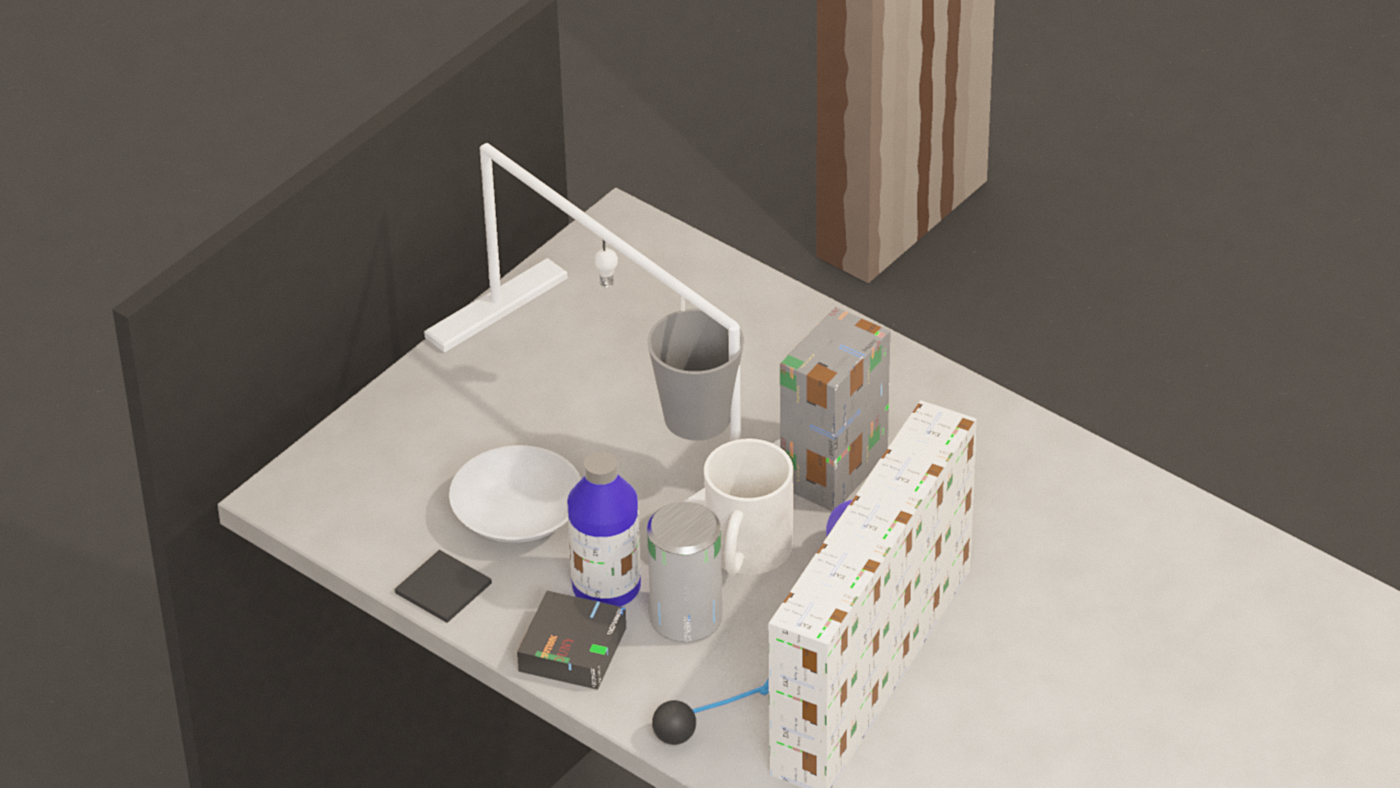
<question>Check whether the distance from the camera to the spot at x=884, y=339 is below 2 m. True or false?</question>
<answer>false</answer>
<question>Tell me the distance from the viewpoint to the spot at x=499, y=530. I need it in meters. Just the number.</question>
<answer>3.65</answer>
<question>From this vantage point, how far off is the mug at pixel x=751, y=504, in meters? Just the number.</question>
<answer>3.55</answer>
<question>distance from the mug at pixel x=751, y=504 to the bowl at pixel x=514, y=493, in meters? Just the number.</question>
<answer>0.26</answer>
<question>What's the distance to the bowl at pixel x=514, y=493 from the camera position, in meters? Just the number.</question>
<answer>3.69</answer>
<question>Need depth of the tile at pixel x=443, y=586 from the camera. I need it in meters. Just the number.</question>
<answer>3.59</answer>
